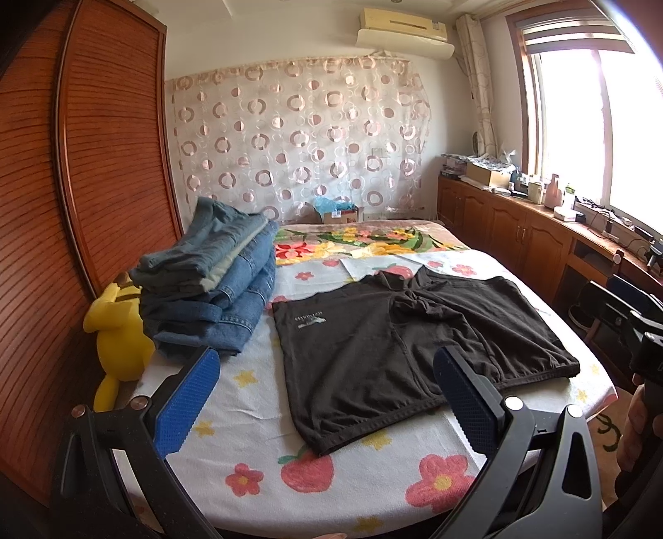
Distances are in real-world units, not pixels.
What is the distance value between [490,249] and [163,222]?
201.7 cm

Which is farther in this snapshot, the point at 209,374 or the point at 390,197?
the point at 390,197

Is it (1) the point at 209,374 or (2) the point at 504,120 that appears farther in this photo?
(2) the point at 504,120

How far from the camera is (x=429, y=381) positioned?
0.25 m

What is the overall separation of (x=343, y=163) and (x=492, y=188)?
1192 millimetres

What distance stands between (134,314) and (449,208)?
7.434ft

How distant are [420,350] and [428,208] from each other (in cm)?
218.9

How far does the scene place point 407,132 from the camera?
183.6cm

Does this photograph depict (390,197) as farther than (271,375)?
Yes

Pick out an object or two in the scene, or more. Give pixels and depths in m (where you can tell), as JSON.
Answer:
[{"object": "wooden wardrobe", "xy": [83, 165]}, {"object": "yellow plush toy", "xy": [120, 336], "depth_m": 0.420}, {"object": "flowered bed sheet", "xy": [265, 456], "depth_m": 0.191}]

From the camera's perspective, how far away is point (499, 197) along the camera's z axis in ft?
4.49

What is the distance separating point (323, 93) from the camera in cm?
164.9

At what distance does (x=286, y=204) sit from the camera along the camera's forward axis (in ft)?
6.78

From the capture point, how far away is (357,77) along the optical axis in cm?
159.1

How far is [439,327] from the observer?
0.32 m

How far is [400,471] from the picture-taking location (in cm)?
17.1

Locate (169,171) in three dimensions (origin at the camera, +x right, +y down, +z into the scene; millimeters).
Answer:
(-778, -547, 1031)

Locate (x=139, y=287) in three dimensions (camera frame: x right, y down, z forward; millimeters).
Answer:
(-265, 9, 297)
